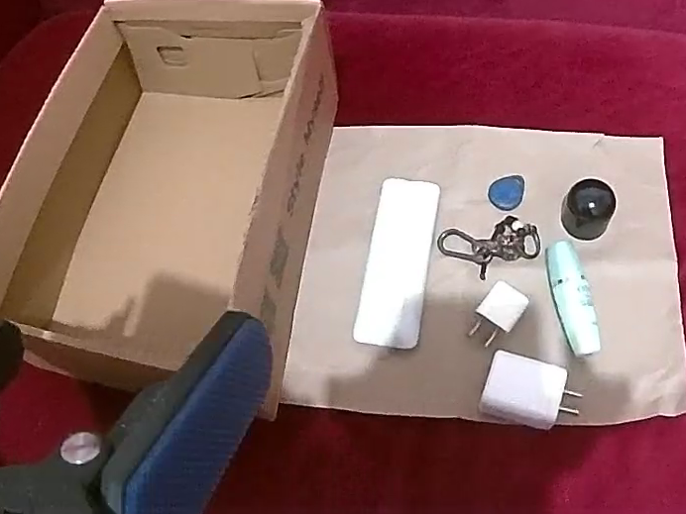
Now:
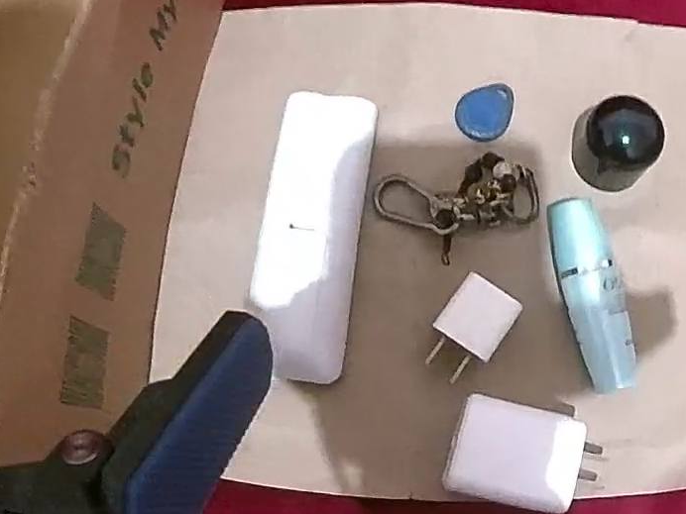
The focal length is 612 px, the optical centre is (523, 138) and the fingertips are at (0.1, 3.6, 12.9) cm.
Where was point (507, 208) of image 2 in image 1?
[520, 248]
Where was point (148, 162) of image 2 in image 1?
[300, 210]
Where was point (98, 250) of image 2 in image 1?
[278, 253]
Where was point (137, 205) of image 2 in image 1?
[294, 234]
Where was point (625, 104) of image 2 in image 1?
[592, 184]
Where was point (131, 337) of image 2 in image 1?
[285, 313]
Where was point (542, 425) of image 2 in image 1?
[539, 372]
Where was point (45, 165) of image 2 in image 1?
[258, 212]
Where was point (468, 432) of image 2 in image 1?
[494, 376]
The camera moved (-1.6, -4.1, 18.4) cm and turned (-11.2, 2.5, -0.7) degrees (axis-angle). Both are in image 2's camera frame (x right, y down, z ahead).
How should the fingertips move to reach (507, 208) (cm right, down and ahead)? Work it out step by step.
In image 1: (520, 248)
Lens distortion: small
Corrected for the turn = (520, 248) rotated by (11.2, -2.5, 0.7) degrees = (493, 127)
Disparity in y = 127 - 208 = -81 px
Pixels from centre = 127 - 138 = -11 px
Depth = (focal length * move down - pixels from centre * move ahead) / disparity = (612 * (-4.1) - (-11) * 18.4) / (-81) = (-2509.2 - (-202.4)) / (-81) = -2306.8 / (-81) = 28.5 cm
Right of the camera = (x - centre x) * depth / focal length = (507 - 523) * 28.5 / 612 = -0.7 cm
Down from the camera = (y - centre y) * depth / focal length = (208 - 138) * 28.5 / 612 = 3.3 cm
From the fingertips = (right, down, depth) - fingertips = (-0.7, 3.3, 28.5) - (0.1, 3.6, 12.9) = (-0.8, -0.3, 15.6) cm
Between the fingers? no
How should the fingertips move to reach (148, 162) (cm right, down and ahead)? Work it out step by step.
In image 1: (300, 210)
Lens distortion: too large to triangulate
Depth by eye ≈ 23.0 cm
Right of the camera ≈ -16.4 cm
Down from the camera ≈ 1.1 cm
From the fingertips = (right, down, depth) - fingertips = (-16.4, 1.1, 23.0) - (0.1, 3.6, 12.9) = (-16.5, -2.5, 10.1) cm
Between the fingers? no
